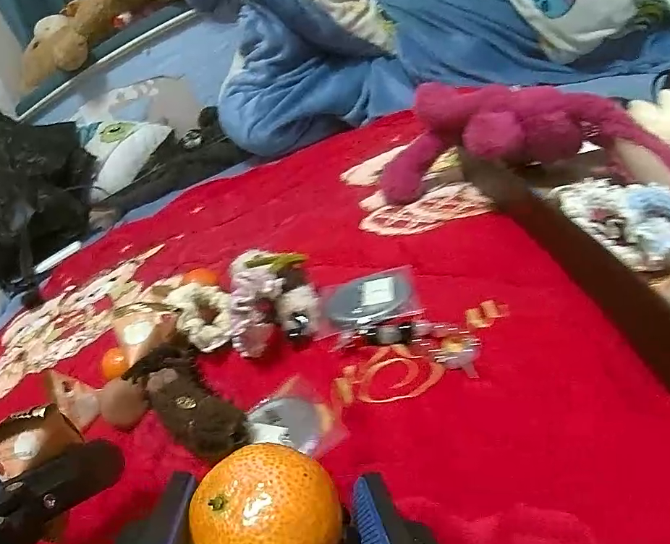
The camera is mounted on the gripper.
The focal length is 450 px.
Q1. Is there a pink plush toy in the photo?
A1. Yes, there is.

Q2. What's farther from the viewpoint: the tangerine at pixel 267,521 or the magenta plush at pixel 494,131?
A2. The magenta plush

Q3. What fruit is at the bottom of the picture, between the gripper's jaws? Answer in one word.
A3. Tangerine

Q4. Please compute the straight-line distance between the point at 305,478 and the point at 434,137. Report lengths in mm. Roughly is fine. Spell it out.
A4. Three hundred sixty-two millimetres

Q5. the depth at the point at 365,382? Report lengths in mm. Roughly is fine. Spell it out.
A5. Two hundred six millimetres

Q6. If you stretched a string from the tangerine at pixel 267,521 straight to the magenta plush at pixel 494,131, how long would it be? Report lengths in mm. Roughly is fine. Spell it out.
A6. Two hundred ninety-six millimetres

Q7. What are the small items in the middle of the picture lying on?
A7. They are lying on a bright red blanket with a light-coloured pattern.

